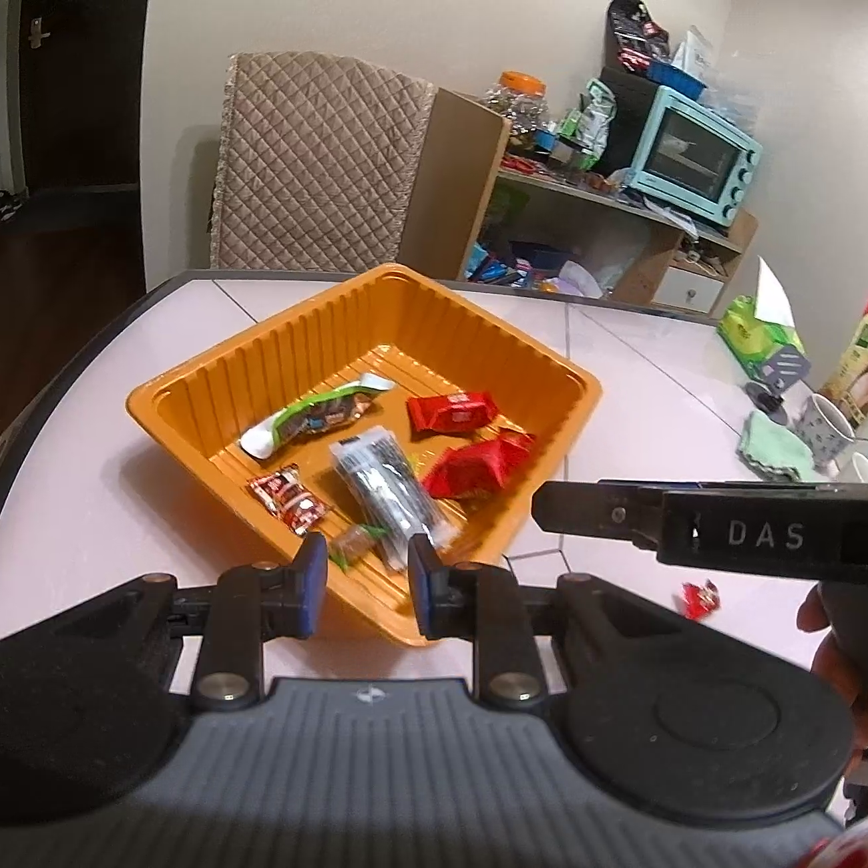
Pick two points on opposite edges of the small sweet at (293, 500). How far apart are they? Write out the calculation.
Physical size ≈ 4.3 cm
Endpoints: (269, 474), (315, 523)
Size in the image = √((315 − 269)² + (523 − 474)²) = 67 px
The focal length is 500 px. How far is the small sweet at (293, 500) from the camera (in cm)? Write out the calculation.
Distance = focal length × physical size / size in the image = 500 × 4.3 / 67 = 32.1 cm
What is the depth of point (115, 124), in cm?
205.0
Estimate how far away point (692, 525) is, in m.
0.10
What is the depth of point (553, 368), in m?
0.38
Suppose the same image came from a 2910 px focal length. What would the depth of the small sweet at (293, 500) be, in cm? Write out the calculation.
Distance = focal length × physical size / size in the image = 2910 × 4.3 / 67 = 186.8 cm
